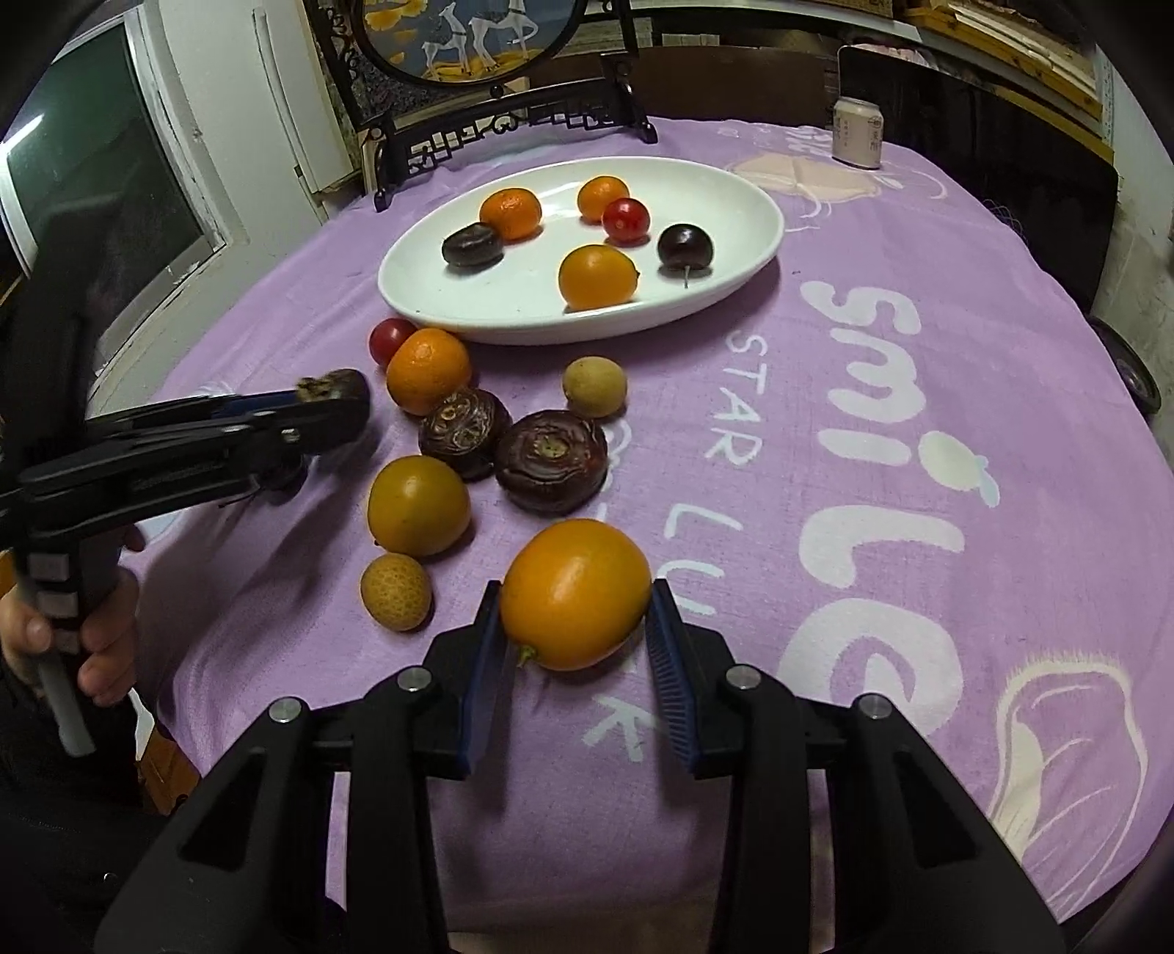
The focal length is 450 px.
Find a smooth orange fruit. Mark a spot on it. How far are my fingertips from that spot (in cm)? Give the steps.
Where the fingertips would meet: pixel (585, 604), depth: about 12.9 cm
Smooth orange fruit: pixel (577, 588), depth: about 10.0 cm
Forward = object depth - fingertip depth = 10.0 - 12.9 = -2.9 cm
Right of the fingertips: about -0.2 cm
Down from the fingertips: about -1.2 cm
Distance = sqrt(forward^2 + right^2 + down^2) = sqrt((-2.9)^2 + (-0.2)^2 + (-1.2)^2) = 3.1 cm
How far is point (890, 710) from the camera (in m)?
0.060
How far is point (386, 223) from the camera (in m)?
0.430
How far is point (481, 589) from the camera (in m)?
0.147
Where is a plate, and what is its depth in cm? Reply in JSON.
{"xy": [511, 303], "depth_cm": 23.9}
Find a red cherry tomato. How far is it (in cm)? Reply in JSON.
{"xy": [625, 220], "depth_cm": 24.3}
